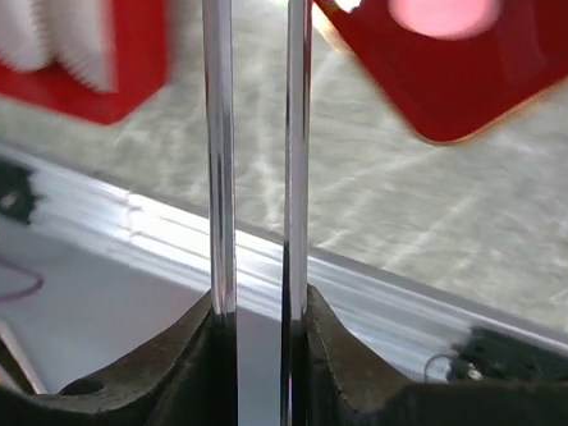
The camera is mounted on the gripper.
### How far is point x=123, y=394 from where the picture was taken? Tell me briefly.
Its depth is about 0.067 meters.

### Which object has the greater depth, point x=555, y=189 or point x=534, y=356? Tell me briefly.
That's point x=534, y=356.

### whats closer to the camera point x=257, y=45 or point x=14, y=253
Tell me briefly.
The closer one is point x=257, y=45.

### Is point x=406, y=118 or point x=27, y=170 the nearer one? Tell me briefly.
Closer: point x=406, y=118

### Give me the direct distance from point x=257, y=45 to point x=534, y=356. Tell me briefly.
It's about 0.308 meters.

### How far are point x=406, y=118 and point x=14, y=253 from each other? Tell me briefly.
I get 0.451 meters.

